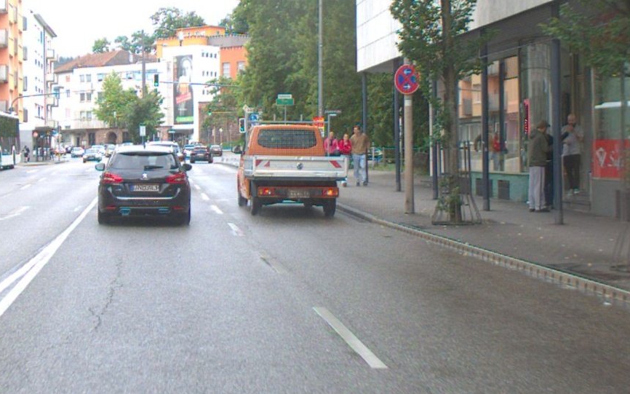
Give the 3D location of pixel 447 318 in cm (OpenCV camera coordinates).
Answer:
(121, 106, 1096)

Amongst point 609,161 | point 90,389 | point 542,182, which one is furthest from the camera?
point 542,182

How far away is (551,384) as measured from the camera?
26.3 feet

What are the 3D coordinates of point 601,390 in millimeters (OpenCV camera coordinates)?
(1839, 1184, 7840)

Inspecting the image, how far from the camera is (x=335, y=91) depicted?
5610cm

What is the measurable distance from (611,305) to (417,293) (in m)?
2.03

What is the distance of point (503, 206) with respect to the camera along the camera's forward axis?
2635cm

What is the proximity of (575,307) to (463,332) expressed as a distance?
212 cm

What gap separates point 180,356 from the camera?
878cm

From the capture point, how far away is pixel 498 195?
97.9 ft

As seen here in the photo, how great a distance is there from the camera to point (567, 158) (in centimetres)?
2552

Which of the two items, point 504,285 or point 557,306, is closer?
point 557,306

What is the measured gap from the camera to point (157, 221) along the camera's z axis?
2385 centimetres

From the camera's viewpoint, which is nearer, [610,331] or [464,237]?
[610,331]

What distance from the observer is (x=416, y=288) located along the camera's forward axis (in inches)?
517

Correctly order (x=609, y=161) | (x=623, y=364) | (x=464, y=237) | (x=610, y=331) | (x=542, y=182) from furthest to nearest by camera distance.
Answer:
(x=542, y=182), (x=609, y=161), (x=464, y=237), (x=610, y=331), (x=623, y=364)

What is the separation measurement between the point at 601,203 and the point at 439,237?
16.6 ft

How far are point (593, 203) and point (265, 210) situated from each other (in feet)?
21.5

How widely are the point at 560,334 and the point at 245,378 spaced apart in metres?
3.18

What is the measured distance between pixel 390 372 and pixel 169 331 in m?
2.36

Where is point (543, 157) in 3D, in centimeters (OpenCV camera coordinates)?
(460, -77, 2429)

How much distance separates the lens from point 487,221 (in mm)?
22198

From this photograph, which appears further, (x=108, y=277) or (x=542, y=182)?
(x=542, y=182)
